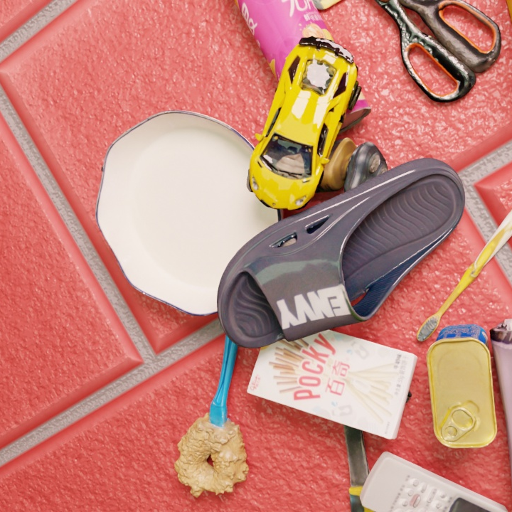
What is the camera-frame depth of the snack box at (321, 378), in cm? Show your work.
Opposite edges: (258, 353), (408, 396)
Physical size parallel to the image plane ≈ 15.6 cm
Size in the image = √((408 − 258)² + (396 − 353)²) = 156 px
Focal length ≈ 650 px
Depth = focal length × physical size / size in the image = 650 × 15.6 / 156 = 65.0 cm
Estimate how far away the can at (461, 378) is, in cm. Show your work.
Opposite edges: (456, 324), (467, 447)
Physical size parallel to the image plane ≈ 11.8 cm
Size in the image = √((467 − 456)² + (447 − 324)²) = 123 px
Depth = focal length × physical size / size in the image = 650 × 11.8 / 123 = 62.4 cm
